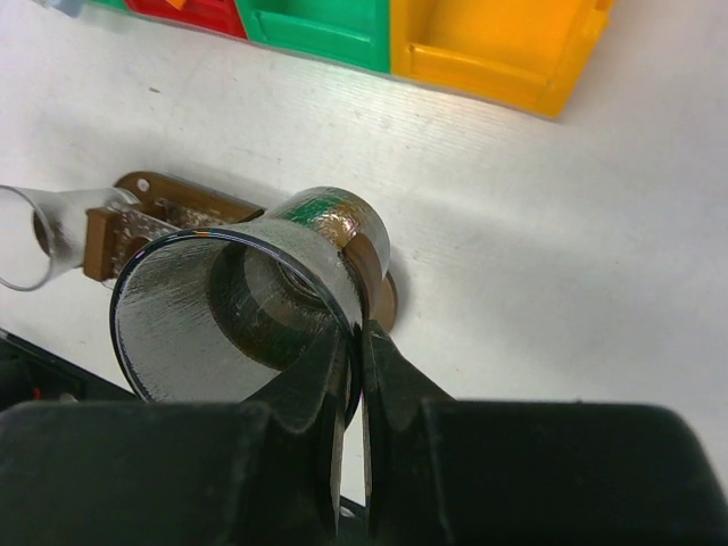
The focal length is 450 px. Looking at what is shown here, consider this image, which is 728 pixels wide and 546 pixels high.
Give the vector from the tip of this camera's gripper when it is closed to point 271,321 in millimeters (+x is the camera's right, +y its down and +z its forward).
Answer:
(-36, 3, 46)

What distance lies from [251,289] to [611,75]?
0.289 m

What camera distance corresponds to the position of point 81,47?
0.440 meters

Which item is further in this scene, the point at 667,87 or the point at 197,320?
the point at 667,87

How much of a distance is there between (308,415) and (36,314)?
0.629 m

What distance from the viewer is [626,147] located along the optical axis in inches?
12.46

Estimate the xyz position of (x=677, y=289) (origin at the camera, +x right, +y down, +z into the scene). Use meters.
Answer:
(0.233, 0.013, 0.327)

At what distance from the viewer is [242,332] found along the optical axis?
7.41 inches

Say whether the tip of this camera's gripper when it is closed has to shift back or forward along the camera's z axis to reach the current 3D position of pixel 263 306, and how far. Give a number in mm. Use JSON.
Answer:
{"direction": "forward", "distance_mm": 46}

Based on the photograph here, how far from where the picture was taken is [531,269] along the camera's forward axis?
0.357 meters

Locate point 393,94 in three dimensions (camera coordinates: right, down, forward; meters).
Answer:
(0.025, -0.142, 0.358)

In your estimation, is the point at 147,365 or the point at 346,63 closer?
the point at 147,365

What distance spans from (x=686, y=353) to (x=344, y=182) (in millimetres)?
301

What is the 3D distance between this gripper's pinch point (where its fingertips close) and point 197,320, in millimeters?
65

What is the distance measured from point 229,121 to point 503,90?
243 mm

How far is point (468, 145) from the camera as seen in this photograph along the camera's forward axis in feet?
1.147

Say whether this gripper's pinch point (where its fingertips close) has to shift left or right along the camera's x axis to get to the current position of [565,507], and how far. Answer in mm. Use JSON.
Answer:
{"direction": "right", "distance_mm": 16}

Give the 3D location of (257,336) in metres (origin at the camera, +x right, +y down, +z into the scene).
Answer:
(-0.044, 0.028, 0.191)

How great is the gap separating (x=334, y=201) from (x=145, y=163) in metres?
0.330

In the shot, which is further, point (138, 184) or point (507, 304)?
point (138, 184)

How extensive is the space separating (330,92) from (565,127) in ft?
0.615

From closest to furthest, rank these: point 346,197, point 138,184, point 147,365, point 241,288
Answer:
point 147,365 < point 241,288 < point 346,197 < point 138,184

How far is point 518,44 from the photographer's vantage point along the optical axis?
0.319 meters

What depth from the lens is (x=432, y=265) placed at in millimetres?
381

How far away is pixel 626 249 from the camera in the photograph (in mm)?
332

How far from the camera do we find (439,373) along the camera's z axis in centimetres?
40.3

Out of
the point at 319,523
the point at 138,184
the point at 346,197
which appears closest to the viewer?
the point at 319,523
